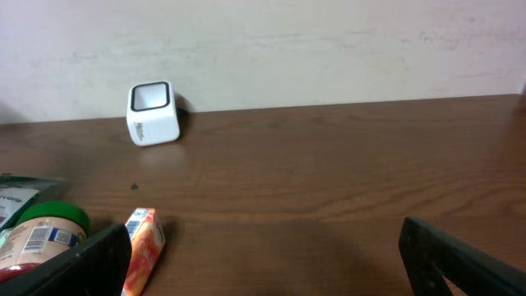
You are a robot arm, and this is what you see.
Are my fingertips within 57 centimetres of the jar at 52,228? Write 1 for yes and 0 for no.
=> 1
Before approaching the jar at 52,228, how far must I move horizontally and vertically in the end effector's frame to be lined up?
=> left by 19.7 centimetres; down by 10.3 centimetres
